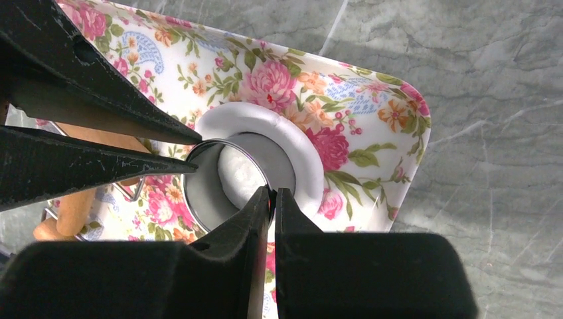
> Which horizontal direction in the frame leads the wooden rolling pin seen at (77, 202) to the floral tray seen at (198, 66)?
Right.
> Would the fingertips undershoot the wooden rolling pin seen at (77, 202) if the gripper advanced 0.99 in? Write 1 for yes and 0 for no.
1
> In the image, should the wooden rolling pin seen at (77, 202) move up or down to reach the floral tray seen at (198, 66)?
Up.
